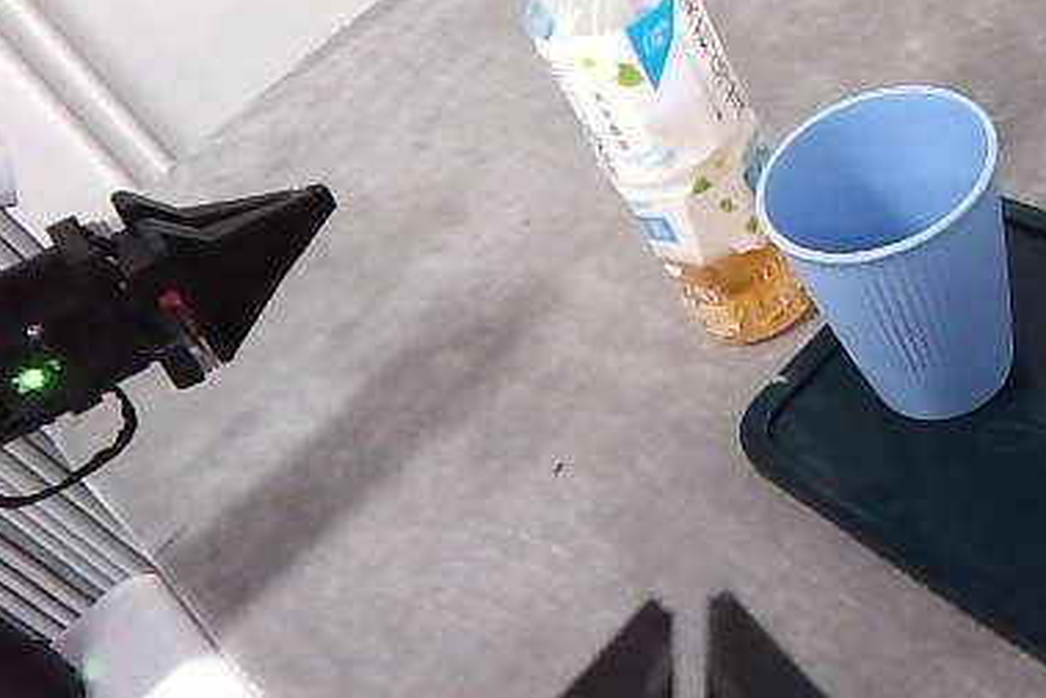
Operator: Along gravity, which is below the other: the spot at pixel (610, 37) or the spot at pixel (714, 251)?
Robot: spot at pixel (714, 251)
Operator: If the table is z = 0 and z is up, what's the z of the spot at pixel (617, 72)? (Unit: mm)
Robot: 149
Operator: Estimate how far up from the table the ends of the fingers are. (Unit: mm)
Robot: 278
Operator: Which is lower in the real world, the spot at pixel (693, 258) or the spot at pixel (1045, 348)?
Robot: spot at pixel (1045, 348)
